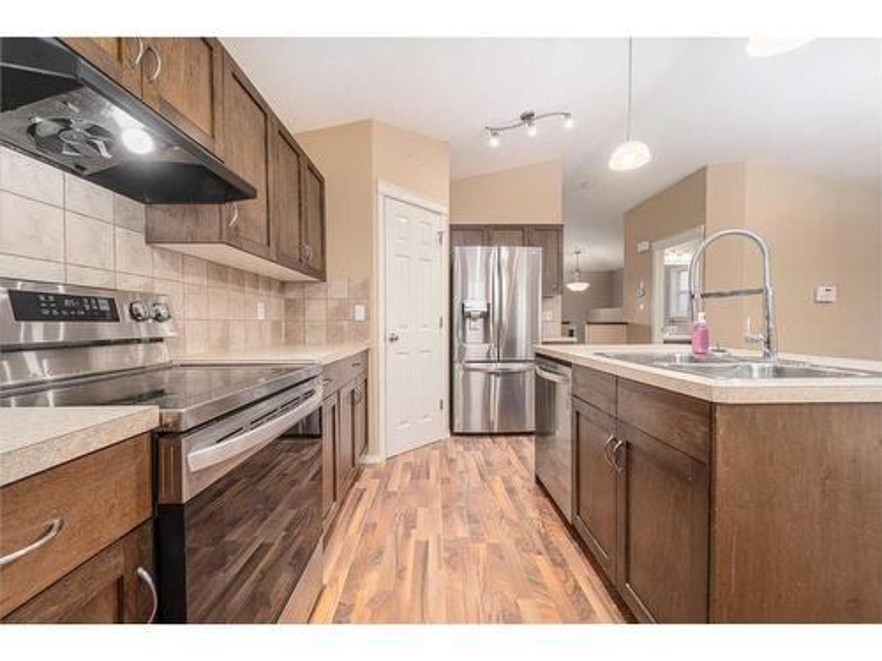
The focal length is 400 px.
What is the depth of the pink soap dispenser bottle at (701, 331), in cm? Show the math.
Edges: (700, 311), (700, 355)
True size ~ 17.5 cm
Apparent size = 355 - 311 = 44 px
Distance = focal length * true size / apparent size = 400 * 17.5 / 44 = 159.1 cm
